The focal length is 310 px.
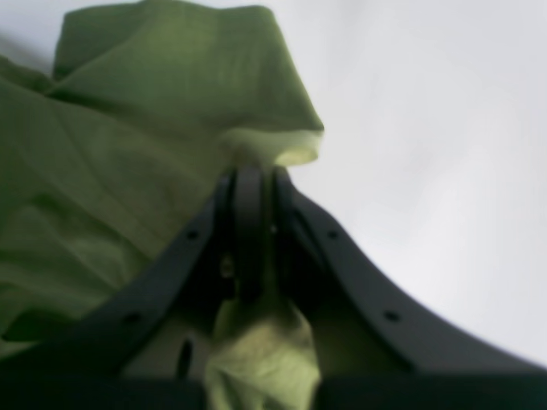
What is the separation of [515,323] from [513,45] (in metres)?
0.194

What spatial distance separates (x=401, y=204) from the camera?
8.51 inches

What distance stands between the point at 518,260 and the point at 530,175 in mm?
60

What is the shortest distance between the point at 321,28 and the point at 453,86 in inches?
3.92

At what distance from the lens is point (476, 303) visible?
0.219 metres

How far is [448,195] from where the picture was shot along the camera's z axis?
219 millimetres

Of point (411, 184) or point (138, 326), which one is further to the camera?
point (411, 184)

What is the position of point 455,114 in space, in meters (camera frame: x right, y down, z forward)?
(0.126, -0.063, 0.219)

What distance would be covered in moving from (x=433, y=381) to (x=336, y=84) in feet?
0.671

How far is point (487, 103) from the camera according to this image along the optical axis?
0.725ft

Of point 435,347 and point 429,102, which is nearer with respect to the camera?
point 435,347

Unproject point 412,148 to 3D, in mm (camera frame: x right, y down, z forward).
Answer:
(95, -39, 217)

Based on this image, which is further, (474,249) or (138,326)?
(474,249)

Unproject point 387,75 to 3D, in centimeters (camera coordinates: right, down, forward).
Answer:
(7.8, -8.9, 21.6)

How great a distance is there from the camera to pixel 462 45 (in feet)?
0.718

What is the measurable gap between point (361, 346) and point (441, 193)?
18.8cm

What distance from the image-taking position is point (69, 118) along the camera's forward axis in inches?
5.25

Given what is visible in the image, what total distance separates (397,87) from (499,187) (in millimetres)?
100

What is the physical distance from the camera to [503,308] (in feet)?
0.722

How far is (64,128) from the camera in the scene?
13.3 centimetres

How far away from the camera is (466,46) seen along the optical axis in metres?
0.219
